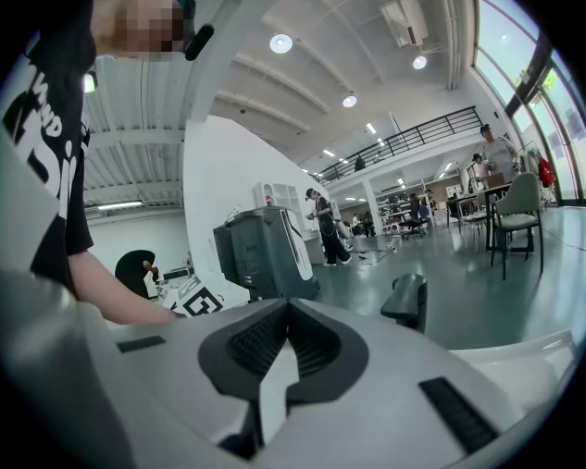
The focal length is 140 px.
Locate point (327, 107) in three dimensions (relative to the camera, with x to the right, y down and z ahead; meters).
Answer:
(1.651, -6.017, 5.167)

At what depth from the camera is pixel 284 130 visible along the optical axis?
6.198 metres

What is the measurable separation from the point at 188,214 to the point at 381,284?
2160 mm

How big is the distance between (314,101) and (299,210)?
18.144 feet

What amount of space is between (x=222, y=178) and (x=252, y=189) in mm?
620

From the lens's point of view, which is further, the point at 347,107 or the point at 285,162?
the point at 347,107

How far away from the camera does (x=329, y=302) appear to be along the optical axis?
4.384 ft

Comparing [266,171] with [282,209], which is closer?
[282,209]

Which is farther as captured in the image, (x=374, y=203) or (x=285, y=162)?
(x=374, y=203)

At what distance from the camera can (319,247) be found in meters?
2.959

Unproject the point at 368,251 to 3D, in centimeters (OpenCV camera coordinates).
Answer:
(179.6, 40.2, 308.6)

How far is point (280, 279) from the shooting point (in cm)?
116.7

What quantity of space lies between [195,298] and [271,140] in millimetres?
7888

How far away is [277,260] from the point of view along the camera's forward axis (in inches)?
46.79

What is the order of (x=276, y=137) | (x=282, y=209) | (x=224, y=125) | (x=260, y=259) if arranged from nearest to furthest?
1. (x=260, y=259)
2. (x=282, y=209)
3. (x=224, y=125)
4. (x=276, y=137)

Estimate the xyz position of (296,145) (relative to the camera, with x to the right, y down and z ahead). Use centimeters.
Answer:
(22.1, -507.4, 718.3)

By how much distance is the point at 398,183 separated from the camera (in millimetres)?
6087

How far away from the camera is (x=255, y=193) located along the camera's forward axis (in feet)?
8.870

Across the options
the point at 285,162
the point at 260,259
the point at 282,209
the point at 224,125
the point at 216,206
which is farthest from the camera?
the point at 285,162

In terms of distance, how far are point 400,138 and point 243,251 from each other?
685.9 centimetres

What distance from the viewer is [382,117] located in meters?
4.680

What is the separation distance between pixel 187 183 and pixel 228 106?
17.387 feet

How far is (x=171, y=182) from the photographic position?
260.0cm
